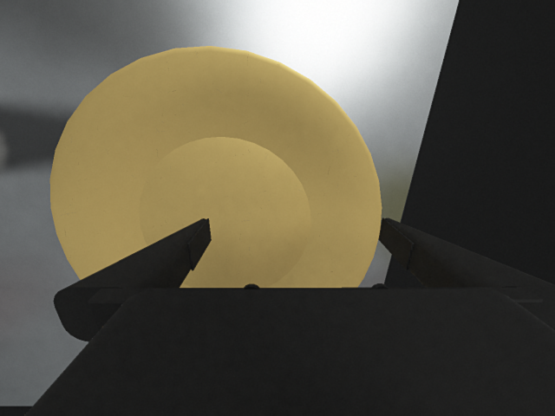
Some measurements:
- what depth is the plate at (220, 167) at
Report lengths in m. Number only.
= 0.188
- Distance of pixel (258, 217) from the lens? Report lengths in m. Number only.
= 0.204
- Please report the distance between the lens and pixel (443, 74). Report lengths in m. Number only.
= 0.996
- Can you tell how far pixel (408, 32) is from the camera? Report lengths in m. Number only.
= 0.167
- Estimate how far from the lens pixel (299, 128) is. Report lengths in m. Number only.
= 0.173
